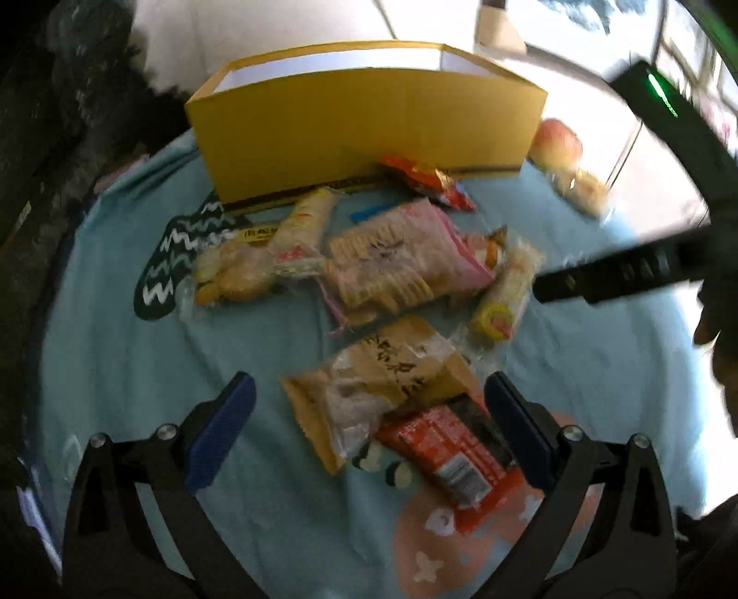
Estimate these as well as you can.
If I'm looking through this camera, how far away is the surface at (587, 371) (centimetres)?
16.2
In this image, is the surface at (474, 220) over 20cm away from the camera? Return a boolean.
True
Of the surface at (273, 227) and the surface at (436, 147), which has the smaller depth?
surface at (273, 227)
Tell me the distance between the camera and the surface at (555, 458). Use centimetres.
5.8
Between the surface at (350, 225) and the surface at (149, 130), which is at greater depth?
surface at (149, 130)
How far is it from the surface at (587, 371) over to the surface at (273, 227) (centimetres)?
26.3
What's the spatial distance between the surface at (350, 225) and the surface at (149, 130) (centimetres)?
36.1
how far is it the surface at (436, 147) to the surface at (555, 458)
Use centimetres.
25.2
